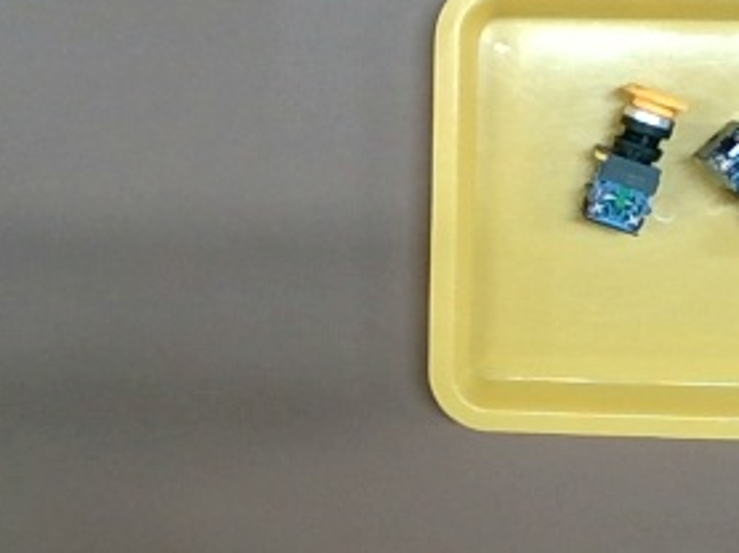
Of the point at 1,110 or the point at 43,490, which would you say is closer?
the point at 1,110

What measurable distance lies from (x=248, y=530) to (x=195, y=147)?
0.247 m

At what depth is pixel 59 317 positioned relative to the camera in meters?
0.650

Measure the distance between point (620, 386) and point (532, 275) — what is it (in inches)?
3.44

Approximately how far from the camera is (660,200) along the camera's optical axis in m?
0.600

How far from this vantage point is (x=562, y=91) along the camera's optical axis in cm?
59.4

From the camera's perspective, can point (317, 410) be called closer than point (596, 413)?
No

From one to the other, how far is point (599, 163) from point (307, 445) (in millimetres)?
250

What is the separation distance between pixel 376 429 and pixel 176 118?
226mm

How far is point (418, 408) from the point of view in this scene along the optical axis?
639mm

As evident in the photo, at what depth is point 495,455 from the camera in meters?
0.640

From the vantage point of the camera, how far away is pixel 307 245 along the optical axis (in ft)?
2.055

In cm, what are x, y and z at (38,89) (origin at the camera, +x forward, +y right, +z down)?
(62.3, -19.8, -11.2)

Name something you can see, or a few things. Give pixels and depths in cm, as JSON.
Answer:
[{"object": "yellow tray", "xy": [732, 384], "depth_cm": 61.7}]

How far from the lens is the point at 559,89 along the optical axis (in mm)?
593

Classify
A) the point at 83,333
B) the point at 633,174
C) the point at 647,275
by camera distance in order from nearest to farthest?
the point at 633,174, the point at 647,275, the point at 83,333

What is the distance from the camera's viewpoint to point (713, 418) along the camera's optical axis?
1.964 ft

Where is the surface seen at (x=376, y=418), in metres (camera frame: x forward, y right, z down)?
(0.643, 0.004, 0.089)
